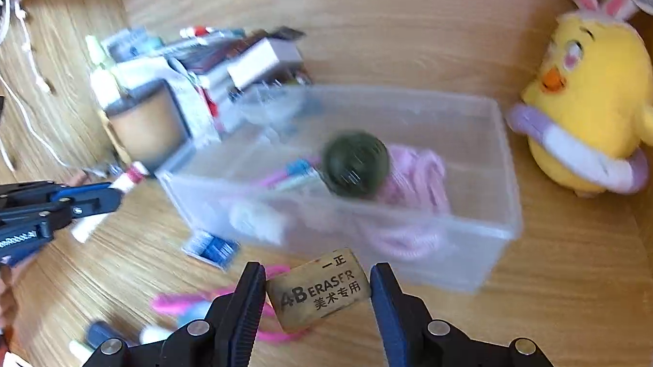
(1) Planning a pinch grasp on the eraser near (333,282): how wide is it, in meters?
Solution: 0.023 m
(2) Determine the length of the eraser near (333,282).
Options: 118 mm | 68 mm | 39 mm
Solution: 39 mm
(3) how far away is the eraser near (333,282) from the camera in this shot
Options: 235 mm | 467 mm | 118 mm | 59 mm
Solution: 118 mm
